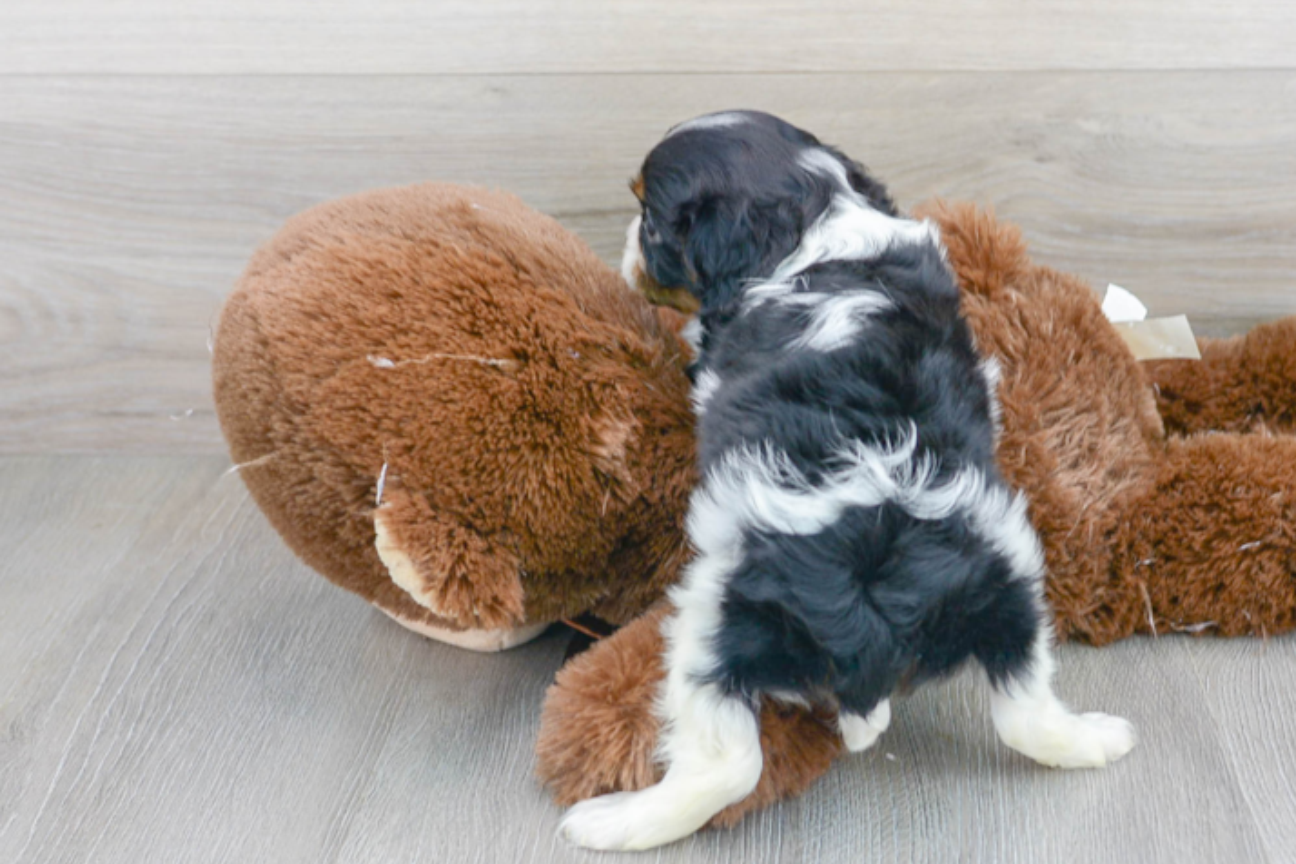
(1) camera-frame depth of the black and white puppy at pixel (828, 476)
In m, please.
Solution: 0.649 m or so.
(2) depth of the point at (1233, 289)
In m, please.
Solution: 0.974 m or so.
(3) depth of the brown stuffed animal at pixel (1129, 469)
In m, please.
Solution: 0.800 m or so.
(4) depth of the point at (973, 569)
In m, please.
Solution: 0.652 m or so.
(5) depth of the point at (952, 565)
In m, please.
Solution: 0.646 m or so.
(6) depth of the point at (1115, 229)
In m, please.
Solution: 0.958 m or so.
